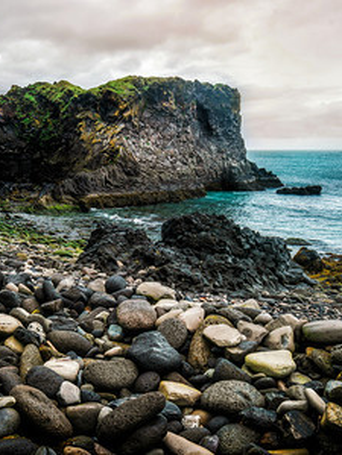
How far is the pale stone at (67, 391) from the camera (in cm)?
302.5
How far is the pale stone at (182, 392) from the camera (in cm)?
324.0
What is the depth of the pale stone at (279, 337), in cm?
399.0
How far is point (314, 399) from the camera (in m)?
2.920
